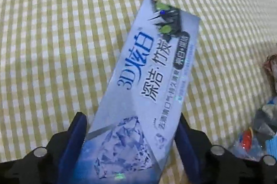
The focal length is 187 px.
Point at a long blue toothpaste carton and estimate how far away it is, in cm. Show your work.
Pixel: (146, 90)
Edge pixels: (103, 95), (178, 125)
Size in pixels = √((178 − 103)² + (125 − 95)²) = 81 px
Real size ≈ 4.8 cm
Distance from the camera = focal length × real size / size in pixels = 187 × 4.8 / 81 = 11.1 cm
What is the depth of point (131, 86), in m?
0.112
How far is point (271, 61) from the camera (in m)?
0.164
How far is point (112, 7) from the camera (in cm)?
17.0
